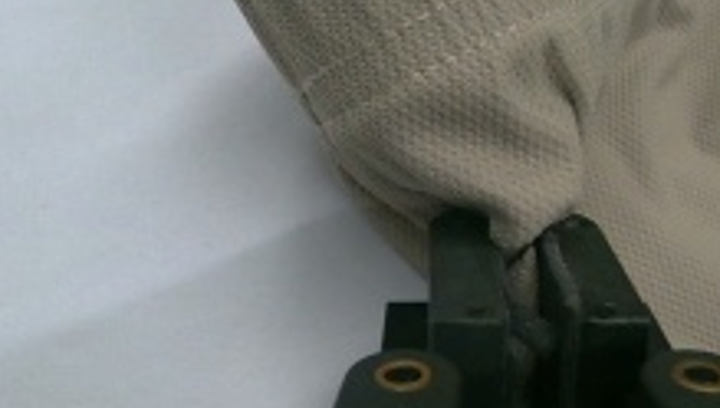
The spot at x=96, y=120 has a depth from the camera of 119 millimeters.
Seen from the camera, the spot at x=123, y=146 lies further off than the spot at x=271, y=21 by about 23 millimeters.
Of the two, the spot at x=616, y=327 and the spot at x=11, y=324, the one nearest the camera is the spot at x=616, y=327.
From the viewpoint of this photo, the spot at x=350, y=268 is 113 millimeters away.
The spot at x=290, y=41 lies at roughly 95 millimeters from the camera.
